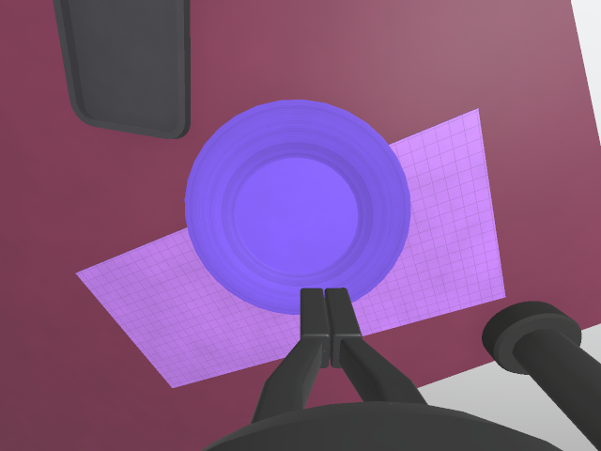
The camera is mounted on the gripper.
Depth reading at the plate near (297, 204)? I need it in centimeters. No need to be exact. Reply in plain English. I'd estimate 23 cm.
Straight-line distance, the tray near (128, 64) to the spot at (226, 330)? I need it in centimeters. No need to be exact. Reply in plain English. roughly 29 cm
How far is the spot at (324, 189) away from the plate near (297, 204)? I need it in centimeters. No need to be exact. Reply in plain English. Just about 3 cm.
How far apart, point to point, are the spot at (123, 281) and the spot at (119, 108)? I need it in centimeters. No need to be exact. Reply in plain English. Around 19 cm.
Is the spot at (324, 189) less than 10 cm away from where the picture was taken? Nope.
